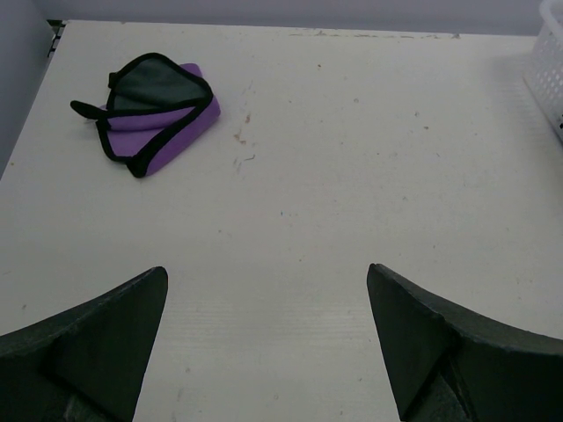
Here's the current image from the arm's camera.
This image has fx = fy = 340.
Input: Who's farther from the camera here, the surface at (20, 104) or the surface at (529, 321)?
Output: the surface at (20, 104)
Input: In three-dimensional space, how far apart are the surface at (494, 173) and the surface at (20, 104), in centimeters?
Output: 67.9 cm
Input: Estimate the distance from the camera to the surface at (494, 173). [centimeters]
Output: 45.9 cm
